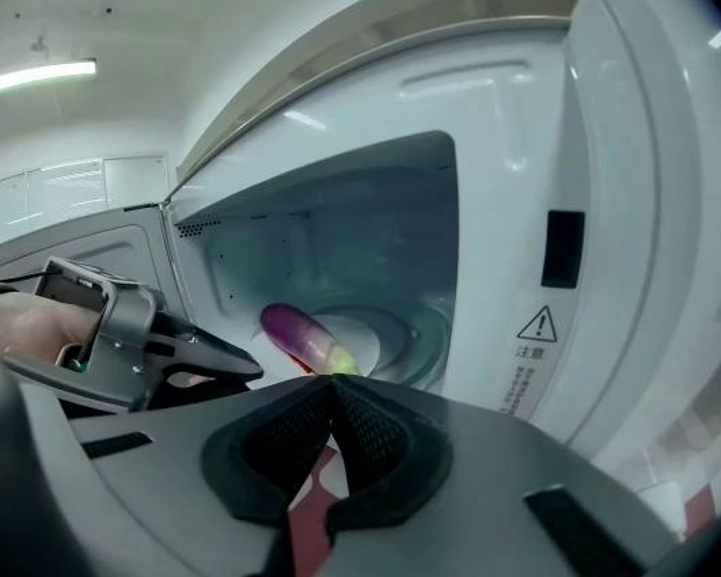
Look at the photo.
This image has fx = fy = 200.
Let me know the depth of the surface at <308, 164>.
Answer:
Approx. 0.077 m.
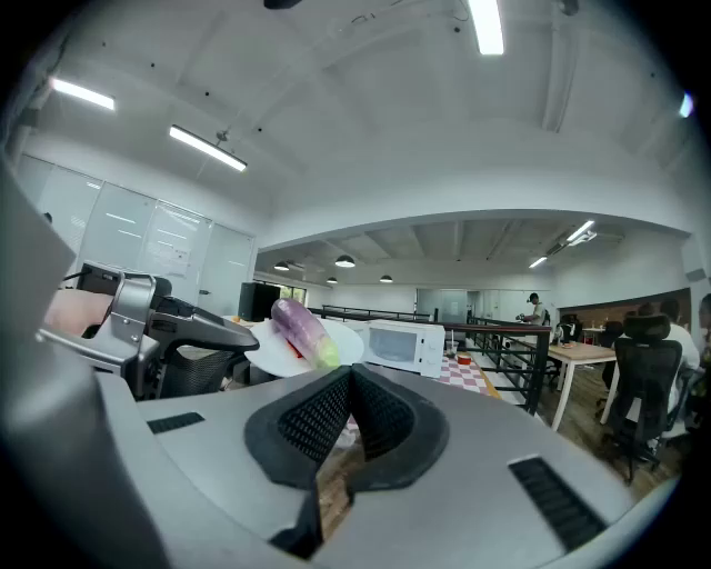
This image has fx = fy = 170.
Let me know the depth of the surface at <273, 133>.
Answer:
Approx. 2.048 m.
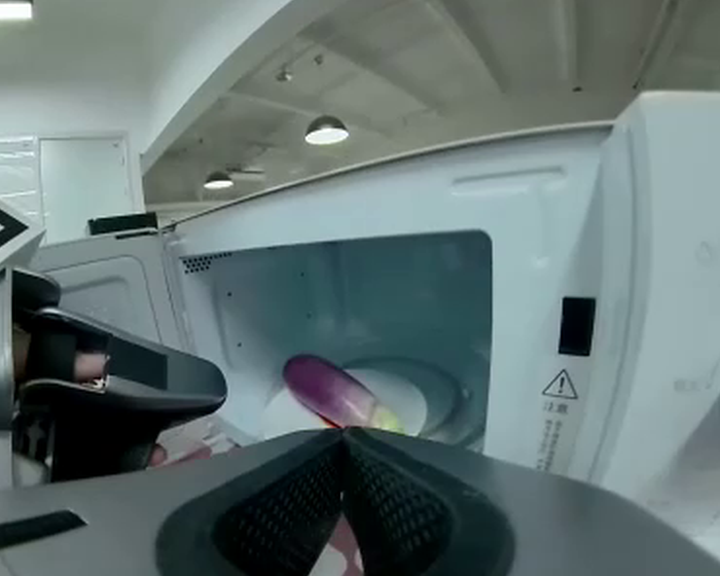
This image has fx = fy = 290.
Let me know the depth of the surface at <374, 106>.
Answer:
Approx. 4.616 m.
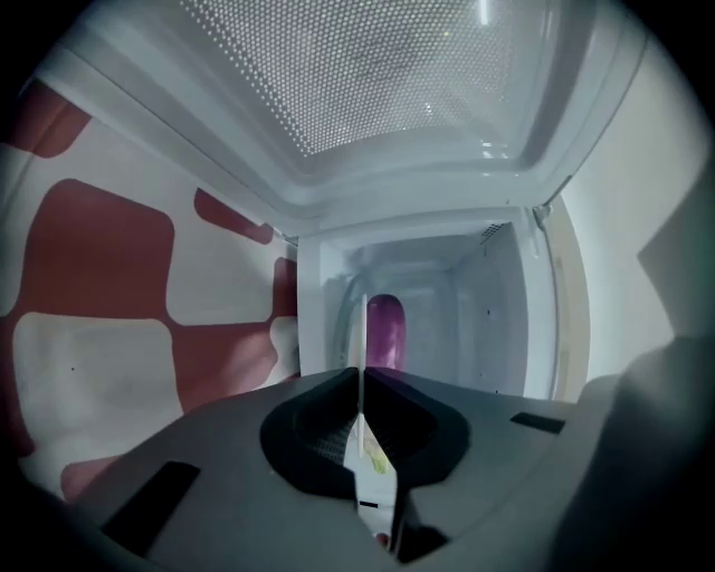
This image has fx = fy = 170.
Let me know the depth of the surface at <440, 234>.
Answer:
Approx. 0.142 m.
